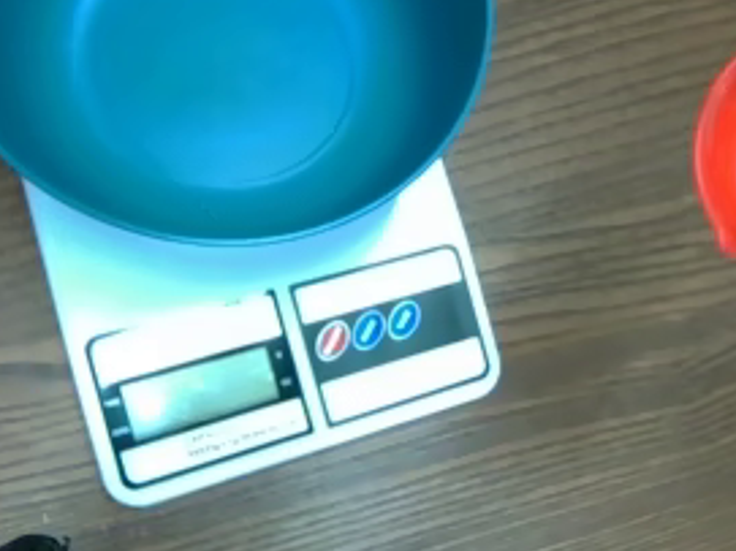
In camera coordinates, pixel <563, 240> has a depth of 386 mm.
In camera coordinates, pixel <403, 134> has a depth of 318 mm.
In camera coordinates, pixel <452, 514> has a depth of 355 mm.
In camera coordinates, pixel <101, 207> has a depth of 285 mm.
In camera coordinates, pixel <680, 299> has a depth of 388 mm.
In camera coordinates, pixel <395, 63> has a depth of 337 mm.
